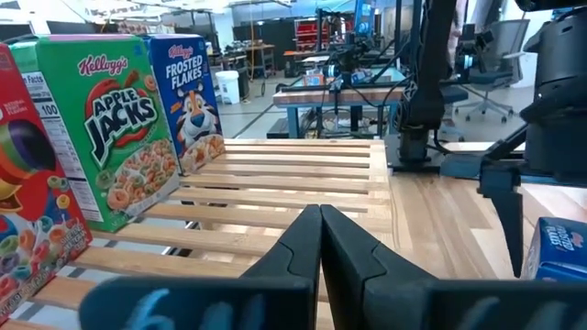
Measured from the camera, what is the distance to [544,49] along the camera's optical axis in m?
0.24

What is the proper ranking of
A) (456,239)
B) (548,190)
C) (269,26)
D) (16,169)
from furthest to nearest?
(269,26)
(548,190)
(456,239)
(16,169)

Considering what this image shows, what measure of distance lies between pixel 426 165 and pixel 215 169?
46.9 centimetres

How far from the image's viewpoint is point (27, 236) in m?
0.15

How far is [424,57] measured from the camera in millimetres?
524

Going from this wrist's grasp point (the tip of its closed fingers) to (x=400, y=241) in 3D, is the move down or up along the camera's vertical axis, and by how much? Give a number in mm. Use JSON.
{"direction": "down", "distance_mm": 89}

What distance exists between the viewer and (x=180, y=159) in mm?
266

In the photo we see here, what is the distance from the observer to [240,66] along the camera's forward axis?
478.2 centimetres

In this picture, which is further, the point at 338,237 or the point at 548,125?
the point at 548,125

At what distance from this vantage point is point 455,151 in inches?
25.94

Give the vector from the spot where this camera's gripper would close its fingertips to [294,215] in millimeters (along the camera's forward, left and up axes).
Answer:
(93, 11, -14)

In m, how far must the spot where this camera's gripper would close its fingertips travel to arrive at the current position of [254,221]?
0.10

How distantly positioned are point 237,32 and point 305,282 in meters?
4.98

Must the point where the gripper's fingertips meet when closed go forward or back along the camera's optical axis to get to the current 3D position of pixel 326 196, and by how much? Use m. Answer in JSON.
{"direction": "forward", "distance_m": 0.115}

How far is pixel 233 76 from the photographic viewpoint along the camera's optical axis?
4691 mm

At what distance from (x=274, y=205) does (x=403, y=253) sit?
261 mm

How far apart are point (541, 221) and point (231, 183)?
0.26 m

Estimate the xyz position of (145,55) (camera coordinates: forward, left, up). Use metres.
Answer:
(0.212, 0.108, 0.080)

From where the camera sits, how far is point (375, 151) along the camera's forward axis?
0.30 meters

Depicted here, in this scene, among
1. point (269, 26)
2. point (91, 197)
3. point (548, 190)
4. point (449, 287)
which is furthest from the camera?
point (269, 26)

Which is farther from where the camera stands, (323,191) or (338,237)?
(323,191)

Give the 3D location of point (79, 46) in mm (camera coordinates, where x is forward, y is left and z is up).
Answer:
(170, 125, 70)

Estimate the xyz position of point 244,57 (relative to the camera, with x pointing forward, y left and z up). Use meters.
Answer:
(4.622, 0.800, 1.715)

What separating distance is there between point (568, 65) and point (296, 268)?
0.28 meters

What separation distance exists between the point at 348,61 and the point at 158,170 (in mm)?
1575

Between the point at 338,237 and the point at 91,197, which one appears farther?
the point at 91,197

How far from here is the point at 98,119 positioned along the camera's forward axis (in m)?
0.18
